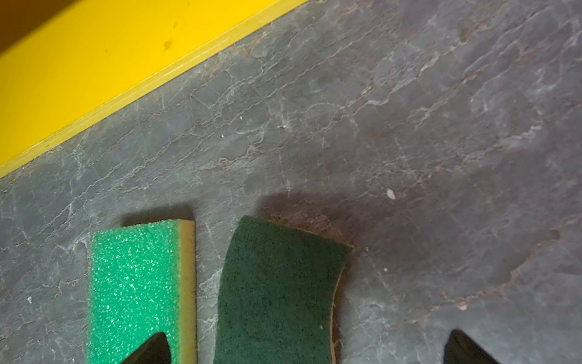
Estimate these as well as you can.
| farther from viewpoint the surface at (273, 191) vs the surface at (413, 178) | The surface at (273, 191) |
| measured depth of the surface at (400, 342) | 14.7 centimeters |
| the surface at (359, 344) or the surface at (285, 26) nearer camera | The surface at (359, 344) |
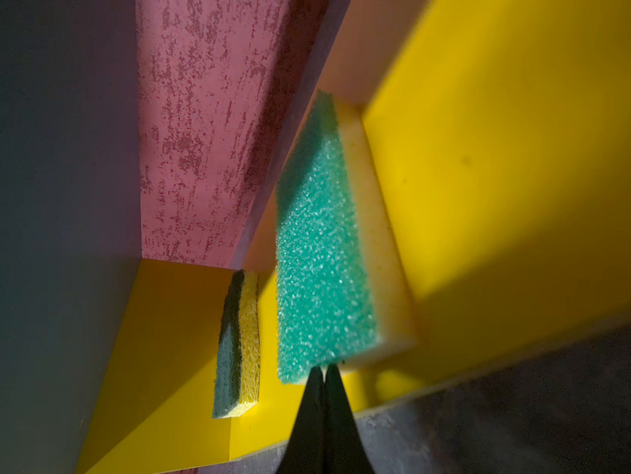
| farther from viewpoint the surface at (369, 386) vs the surface at (147, 191) | The surface at (147, 191) |
| measured depth of the surface at (593, 453) | 5.2 centimeters |
| the surface at (439, 260) or the surface at (168, 363) nearer camera | The surface at (439, 260) |
